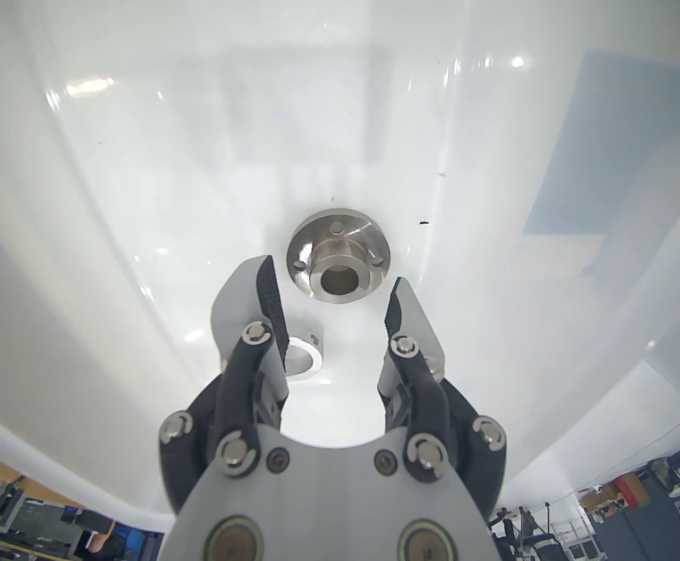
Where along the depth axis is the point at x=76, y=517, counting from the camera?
~211.4 centimeters.
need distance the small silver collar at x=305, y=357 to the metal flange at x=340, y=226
~10.2 centimeters.
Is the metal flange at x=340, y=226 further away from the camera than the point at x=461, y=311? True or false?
False.
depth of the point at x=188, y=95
~10.1 centimeters.
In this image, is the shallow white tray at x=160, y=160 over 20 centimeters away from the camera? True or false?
False.
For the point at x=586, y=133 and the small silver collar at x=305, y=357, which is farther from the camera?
The small silver collar at x=305, y=357.
